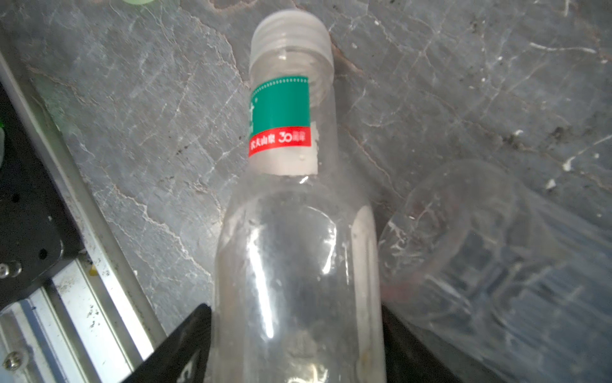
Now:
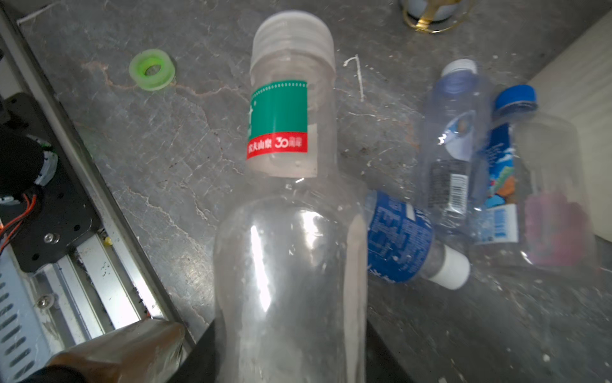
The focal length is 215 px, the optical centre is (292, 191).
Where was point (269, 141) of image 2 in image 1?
moved
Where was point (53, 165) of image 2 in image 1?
[1, 145]
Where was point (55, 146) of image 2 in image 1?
[5, 110]
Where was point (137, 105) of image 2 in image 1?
[118, 35]
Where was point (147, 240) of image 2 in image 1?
[149, 279]
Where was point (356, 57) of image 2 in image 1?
out of view
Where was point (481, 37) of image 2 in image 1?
out of view
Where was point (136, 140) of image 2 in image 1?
[121, 101]
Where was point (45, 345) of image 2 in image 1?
out of view
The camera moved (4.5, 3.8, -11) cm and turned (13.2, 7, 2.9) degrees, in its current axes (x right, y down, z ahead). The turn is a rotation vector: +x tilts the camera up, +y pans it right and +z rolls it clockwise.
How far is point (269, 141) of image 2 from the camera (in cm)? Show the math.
Match in image 1: it moved, so can't triangulate
Estimated depth ≈ 8.9 cm
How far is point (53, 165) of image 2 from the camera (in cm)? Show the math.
Match in image 1: (1, 145)
Lens distortion: small
Corrected for the turn = (1, 145) rotated by (-13.2, -7, -2.9) degrees = (-83, 209)
Parallax in x = -83 - 53 = -136 px
Pixels from centre = -83 - 292 = -375 px
Depth = (focal length * move right - pixels from centre * move ahead) / parallax = (215 * 4.5 - (-375) * (-11)) / (-136) = (967.5 - 4125) / (-136) = -3157.5 / (-136) = 23.2 cm
